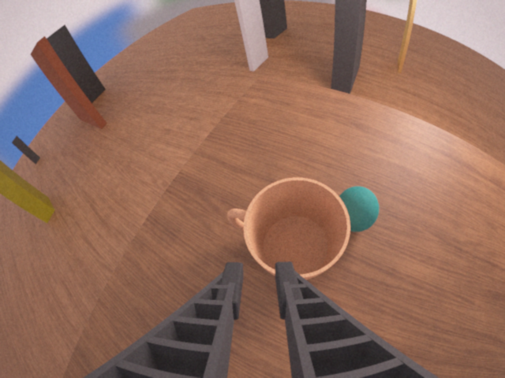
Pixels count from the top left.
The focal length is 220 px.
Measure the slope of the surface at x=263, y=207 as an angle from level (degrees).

88°

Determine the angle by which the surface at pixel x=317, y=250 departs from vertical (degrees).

90°

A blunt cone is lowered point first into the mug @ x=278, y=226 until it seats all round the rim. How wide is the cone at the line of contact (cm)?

9.3 cm

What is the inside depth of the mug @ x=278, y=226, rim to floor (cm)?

8.2 cm

